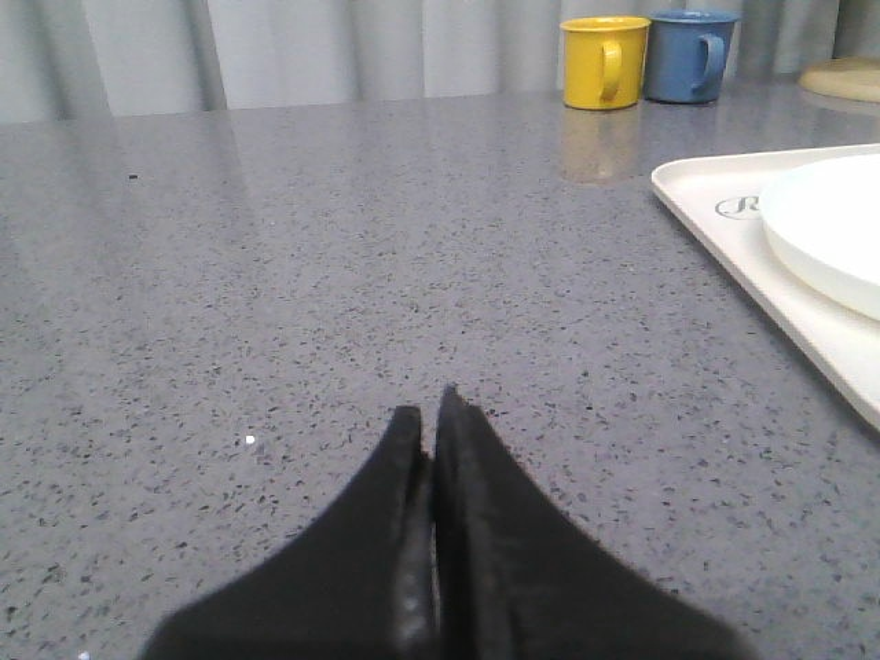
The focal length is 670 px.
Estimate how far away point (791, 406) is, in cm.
22.5
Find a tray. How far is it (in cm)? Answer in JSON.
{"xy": [712, 191], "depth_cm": 39.9}
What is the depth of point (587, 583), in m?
0.066
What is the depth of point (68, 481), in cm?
21.3
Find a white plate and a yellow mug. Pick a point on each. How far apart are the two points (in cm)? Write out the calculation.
White plate: at (820, 209), depth ≈ 35.3 cm
Yellow mug: at (602, 44), depth ≈ 56.4 cm
Difference across the image ≈ 17.7 cm
Depth difference = 56.4 − 35.3 = 21.1 cm
Total distance = √(difference across the image² + depth difference²) = √(17.7² + 21.1²) = 27.5 cm
